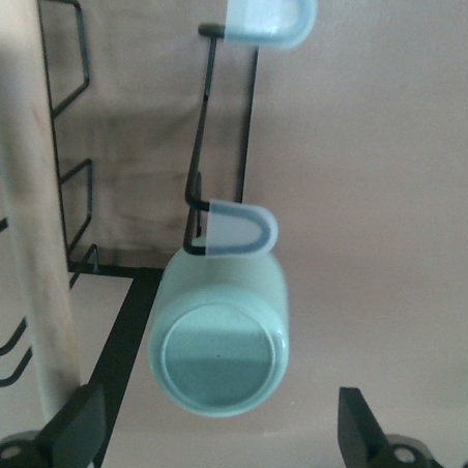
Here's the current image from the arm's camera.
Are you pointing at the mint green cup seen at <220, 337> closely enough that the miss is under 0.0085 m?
no

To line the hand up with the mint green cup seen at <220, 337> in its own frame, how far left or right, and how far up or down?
3 mm left, then 20 mm up

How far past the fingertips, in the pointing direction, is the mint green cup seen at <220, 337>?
14 mm

